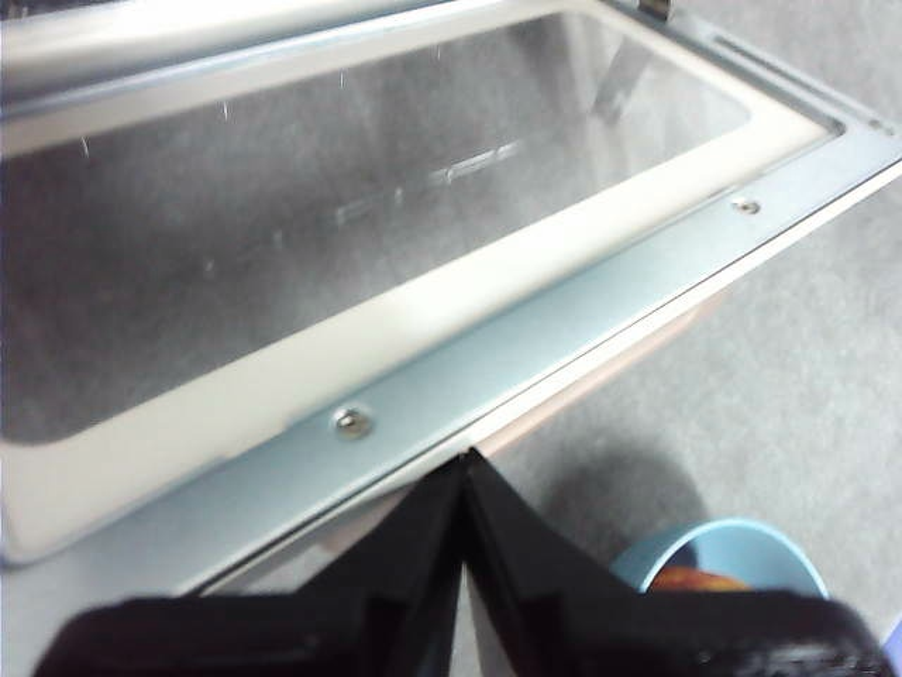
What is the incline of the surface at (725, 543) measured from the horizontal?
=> 75°
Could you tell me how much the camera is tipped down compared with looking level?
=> 64°
